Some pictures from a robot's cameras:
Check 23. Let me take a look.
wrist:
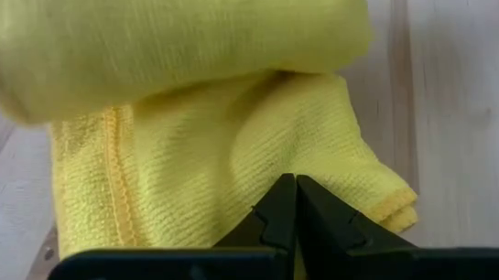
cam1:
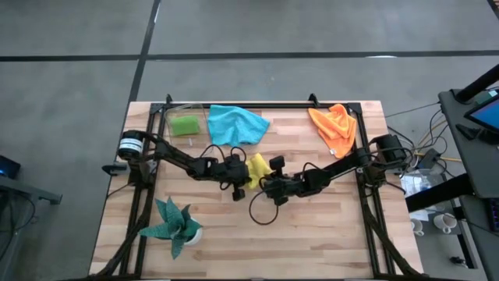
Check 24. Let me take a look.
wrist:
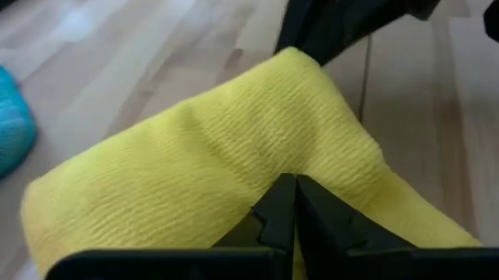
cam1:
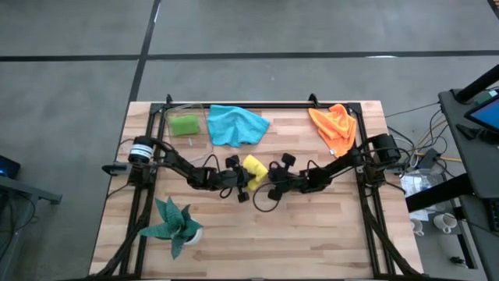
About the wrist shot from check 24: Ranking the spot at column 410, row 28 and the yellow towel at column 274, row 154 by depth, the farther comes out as the spot at column 410, row 28.
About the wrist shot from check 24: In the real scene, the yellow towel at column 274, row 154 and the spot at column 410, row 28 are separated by 6 in, point to point.
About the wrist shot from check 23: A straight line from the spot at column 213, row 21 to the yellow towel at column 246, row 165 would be 2 in long.
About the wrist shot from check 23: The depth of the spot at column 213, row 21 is 3 in.
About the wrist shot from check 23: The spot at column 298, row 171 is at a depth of 4 in.
